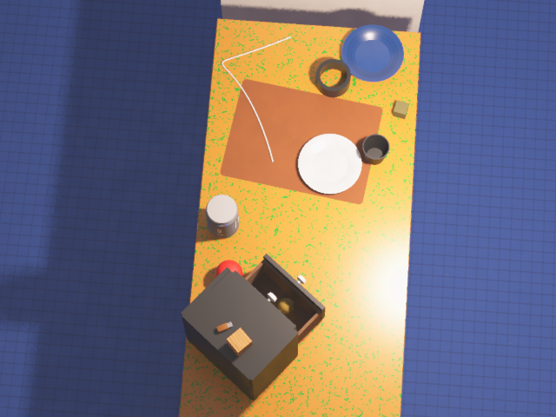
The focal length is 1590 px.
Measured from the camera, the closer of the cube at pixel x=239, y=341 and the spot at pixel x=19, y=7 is the cube at pixel x=239, y=341.
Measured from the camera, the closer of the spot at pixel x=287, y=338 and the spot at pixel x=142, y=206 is the spot at pixel x=287, y=338.
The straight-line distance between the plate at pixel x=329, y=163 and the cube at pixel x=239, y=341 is 70 cm.
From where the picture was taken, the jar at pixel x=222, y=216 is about 426 cm away.
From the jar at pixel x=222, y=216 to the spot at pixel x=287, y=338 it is 42 cm.
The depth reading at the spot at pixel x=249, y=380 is 400 cm.
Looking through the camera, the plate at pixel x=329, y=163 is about 444 cm away.
